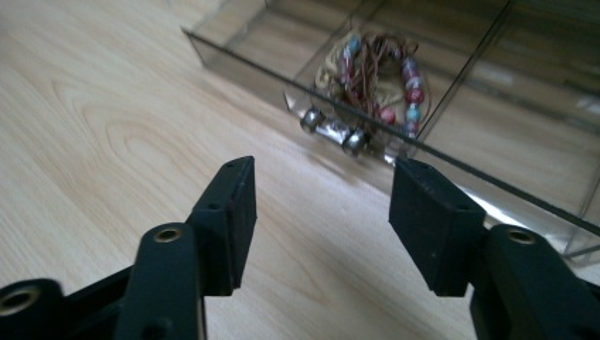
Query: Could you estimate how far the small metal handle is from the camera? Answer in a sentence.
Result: From the viewpoint of this photo, the small metal handle is 15.5cm away.
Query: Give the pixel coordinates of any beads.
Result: (375, 67)
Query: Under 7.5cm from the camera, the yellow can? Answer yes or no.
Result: I don't see a yellow can.
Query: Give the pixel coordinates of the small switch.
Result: This image doesn't seem to have a small switch in it.
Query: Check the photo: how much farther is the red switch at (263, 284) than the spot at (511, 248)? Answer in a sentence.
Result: No red switch in view, so I can't say.
